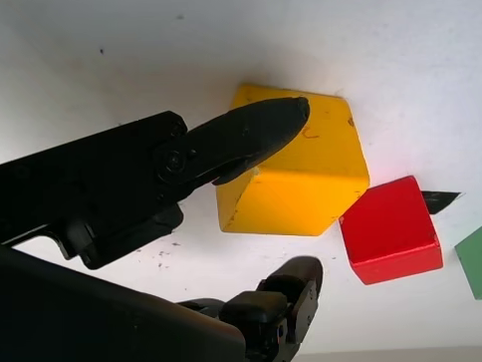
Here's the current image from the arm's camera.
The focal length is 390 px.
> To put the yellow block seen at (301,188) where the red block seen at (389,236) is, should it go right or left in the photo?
right
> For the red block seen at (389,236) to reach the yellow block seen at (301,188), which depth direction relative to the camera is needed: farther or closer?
closer
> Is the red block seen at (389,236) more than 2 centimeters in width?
yes
